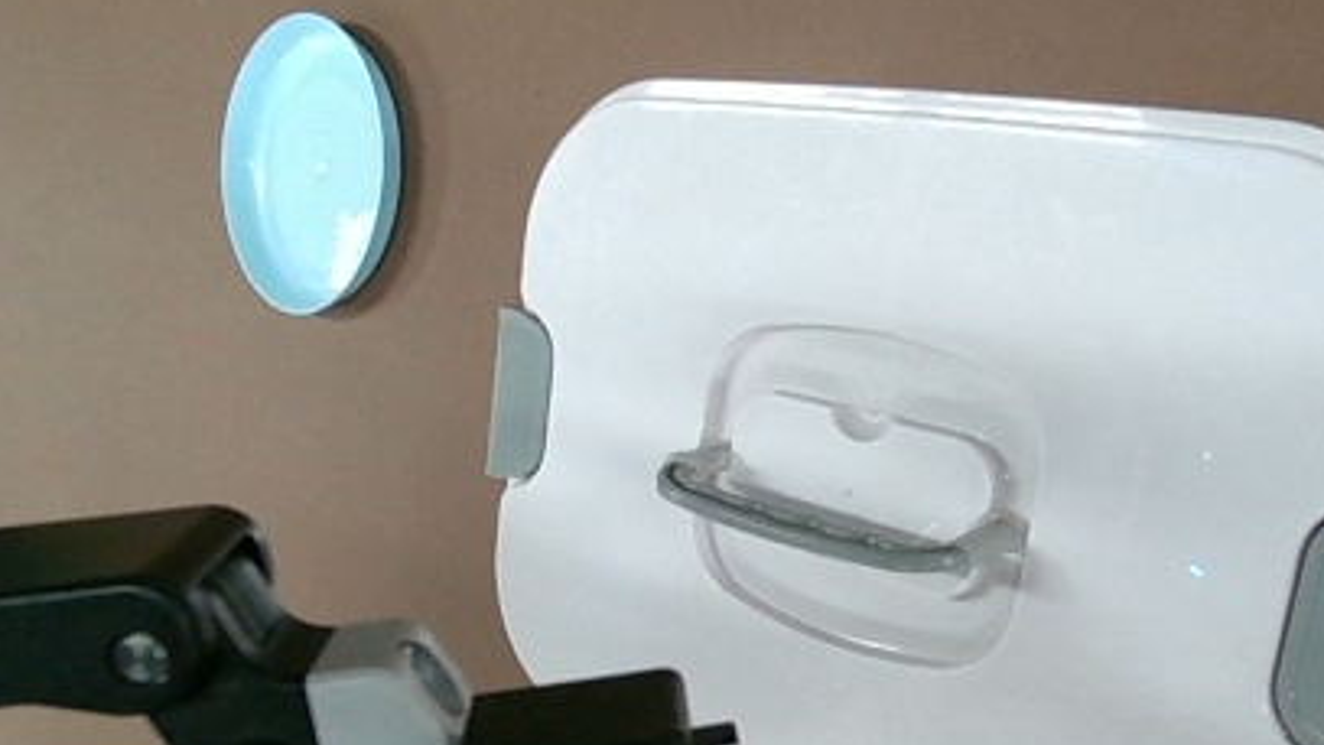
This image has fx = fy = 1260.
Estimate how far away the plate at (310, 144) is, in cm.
78.0
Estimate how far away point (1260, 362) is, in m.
0.31
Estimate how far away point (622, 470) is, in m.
0.44
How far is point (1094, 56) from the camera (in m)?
0.49
